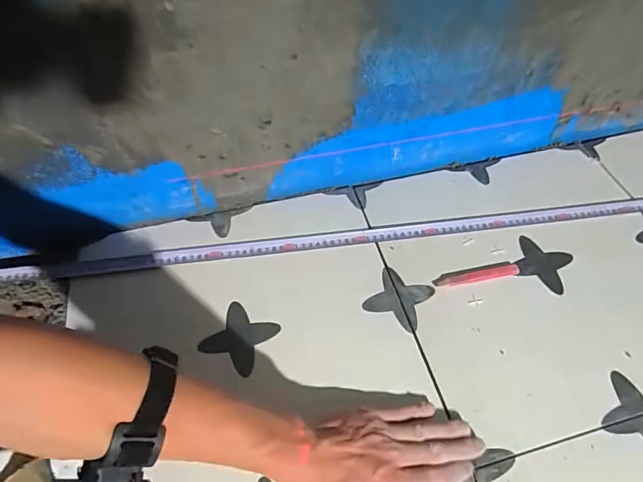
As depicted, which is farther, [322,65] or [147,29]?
[322,65]

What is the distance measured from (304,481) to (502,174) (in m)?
0.528

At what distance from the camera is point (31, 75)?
0.433 meters

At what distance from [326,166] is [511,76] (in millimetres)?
277

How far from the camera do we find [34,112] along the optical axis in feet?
1.503

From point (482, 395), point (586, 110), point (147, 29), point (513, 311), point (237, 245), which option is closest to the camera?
point (147, 29)

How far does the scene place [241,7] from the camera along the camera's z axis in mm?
425

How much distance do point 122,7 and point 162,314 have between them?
0.333 m

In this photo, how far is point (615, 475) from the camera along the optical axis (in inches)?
16.56

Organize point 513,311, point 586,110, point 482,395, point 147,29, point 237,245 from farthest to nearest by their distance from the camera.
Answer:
point 586,110 → point 237,245 → point 513,311 → point 482,395 → point 147,29

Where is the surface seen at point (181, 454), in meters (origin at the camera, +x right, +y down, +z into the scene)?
(-0.108, 0.165, 0.335)

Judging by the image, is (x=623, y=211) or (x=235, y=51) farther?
(x=623, y=211)

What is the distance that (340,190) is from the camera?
0.651m

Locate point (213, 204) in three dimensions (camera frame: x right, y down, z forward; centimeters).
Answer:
(-15.5, -5.3, 62.4)

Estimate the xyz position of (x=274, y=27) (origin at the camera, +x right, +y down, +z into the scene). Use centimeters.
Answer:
(-4.9, -22.2, 44.8)

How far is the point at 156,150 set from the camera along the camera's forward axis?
0.532m

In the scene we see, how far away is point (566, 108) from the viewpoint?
2.120ft

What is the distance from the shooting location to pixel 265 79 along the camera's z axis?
49.1cm

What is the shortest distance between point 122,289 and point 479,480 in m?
0.463

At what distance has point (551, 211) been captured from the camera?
0.621 meters

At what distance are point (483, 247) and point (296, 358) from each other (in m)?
0.295

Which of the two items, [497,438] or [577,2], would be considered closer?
[497,438]

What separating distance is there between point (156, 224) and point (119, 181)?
0.086 meters
